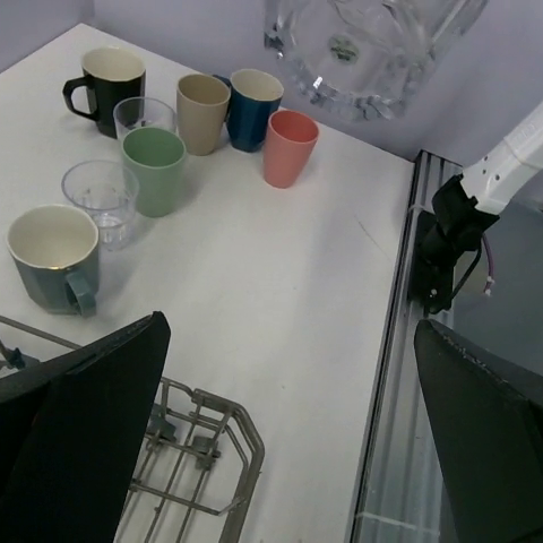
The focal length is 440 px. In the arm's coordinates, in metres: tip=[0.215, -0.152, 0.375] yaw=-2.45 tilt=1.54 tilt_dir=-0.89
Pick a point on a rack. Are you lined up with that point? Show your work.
Rack: pixel (194, 424)
Spot straight below the gripper: (204, 510)
Gap right in the picture ≈ -0.024 m
Gap up in the picture ≈ 0.062 m
Picture right, in the arm's axes = (cos(yaw), sin(yaw)) = (cos(-2.45), sin(-2.45)) = (-0.770, -0.638)
Picture up, in the arm's axes = (-sin(yaw), cos(yaw)) = (0.638, -0.770)
Move = gap right * picture right + gap up * picture up = -0.024 * (-0.770, -0.638) + 0.062 * (0.638, -0.770) = (0.058, -0.032) m
New position = tip + move = (0.215, -0.152) + (0.058, -0.032) = (0.273, -0.184) m
Length of the move = sqrt(0.058^2 + (-0.032)^2) = 0.066 m
Lined up (within 0.02 m)? 0.066 >= 0.02, so no
